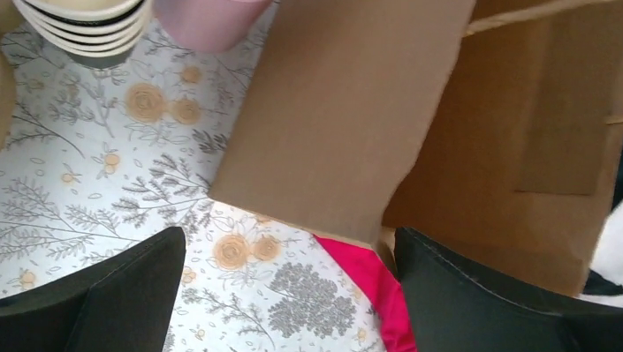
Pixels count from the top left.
When the pink cup at (207, 6) and the spot at (186, 226) are compared by camera distance, the farther is the spot at (186, 226).
From the viewpoint of this photo, the spot at (70, 161) is 34.9 cm away.
From the pink cup at (207, 6) to the spot at (474, 322) it is 29.1 cm.
